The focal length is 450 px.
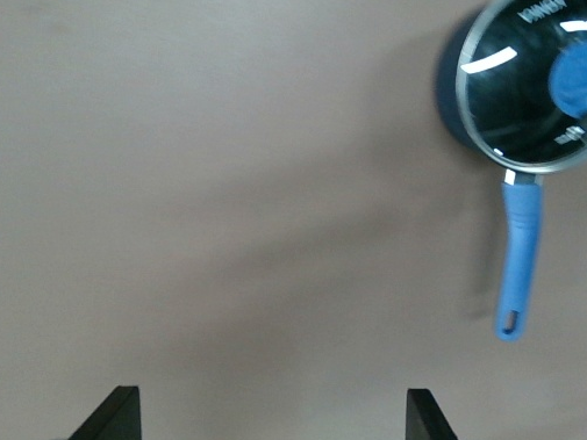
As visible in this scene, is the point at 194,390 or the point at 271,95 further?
the point at 194,390

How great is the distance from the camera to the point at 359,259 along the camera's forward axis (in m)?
0.53

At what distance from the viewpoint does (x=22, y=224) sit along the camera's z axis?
49.4cm

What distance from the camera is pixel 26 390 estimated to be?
554 mm

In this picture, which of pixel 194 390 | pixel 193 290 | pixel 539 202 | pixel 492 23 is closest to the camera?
pixel 492 23

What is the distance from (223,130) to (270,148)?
52mm

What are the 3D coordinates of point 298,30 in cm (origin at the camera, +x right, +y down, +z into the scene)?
(0.5, -19.0, 45.3)

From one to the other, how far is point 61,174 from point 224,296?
0.22 metres

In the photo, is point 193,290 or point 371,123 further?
point 193,290

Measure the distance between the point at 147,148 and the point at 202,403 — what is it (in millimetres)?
327

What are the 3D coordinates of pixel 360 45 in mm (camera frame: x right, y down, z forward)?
(69, -178, 460)

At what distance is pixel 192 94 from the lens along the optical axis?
0.47 meters

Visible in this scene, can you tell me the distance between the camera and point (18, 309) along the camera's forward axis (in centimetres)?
52.2

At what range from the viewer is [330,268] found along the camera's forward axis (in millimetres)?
528

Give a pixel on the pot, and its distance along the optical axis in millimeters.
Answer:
(451, 95), 419 millimeters

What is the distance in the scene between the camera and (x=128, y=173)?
19.02 inches

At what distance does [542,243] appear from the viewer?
0.53 m

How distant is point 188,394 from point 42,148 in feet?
1.10
